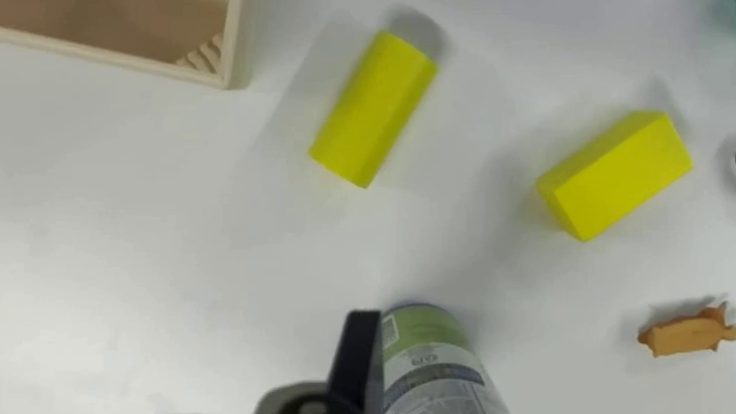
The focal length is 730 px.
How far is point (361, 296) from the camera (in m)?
0.331
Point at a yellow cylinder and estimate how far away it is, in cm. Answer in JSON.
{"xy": [382, 95], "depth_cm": 28.8}
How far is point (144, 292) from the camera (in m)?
0.316
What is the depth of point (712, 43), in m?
0.331
